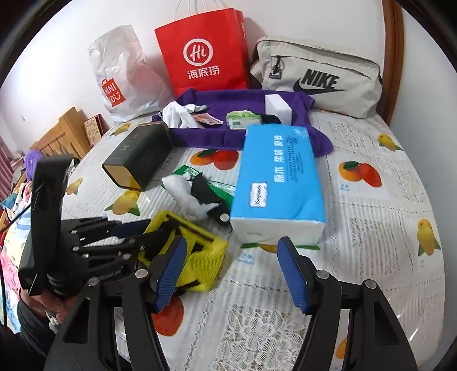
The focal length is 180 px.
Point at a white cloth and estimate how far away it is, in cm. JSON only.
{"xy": [180, 114], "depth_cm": 32.9}
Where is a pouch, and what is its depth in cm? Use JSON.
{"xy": [199, 254], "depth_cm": 16.5}
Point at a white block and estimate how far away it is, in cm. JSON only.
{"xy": [276, 107], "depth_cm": 27.6}
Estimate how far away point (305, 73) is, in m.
0.315
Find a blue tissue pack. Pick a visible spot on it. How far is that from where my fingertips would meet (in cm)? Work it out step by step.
Where the fingertips would meet: at (233, 242), depth ≈ 12.9 cm
Blue tissue pack: at (278, 182), depth ≈ 16.3 cm
Ahead = object depth - fingertip depth = 16.3 - 12.9 = 3.4 cm
Right of the fingertips ≈ 4.3 cm
Down from the fingertips ≈ -4.7 cm
Total distance = √(ahead² + right² + down²) = √(3.4² + 4.3² + (-4.7)²) = 7.2 cm
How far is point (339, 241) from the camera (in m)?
0.172
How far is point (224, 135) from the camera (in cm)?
28.2
